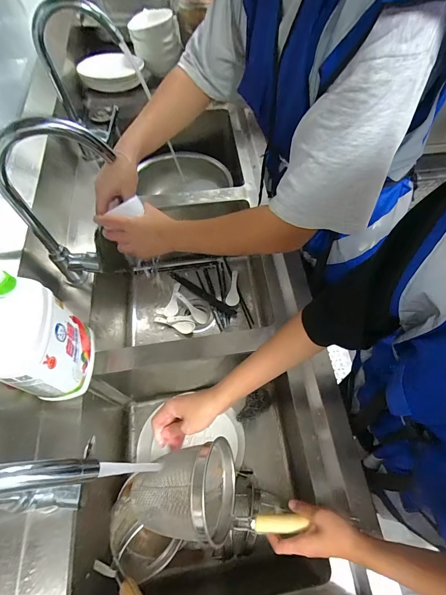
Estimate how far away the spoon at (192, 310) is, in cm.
95.5
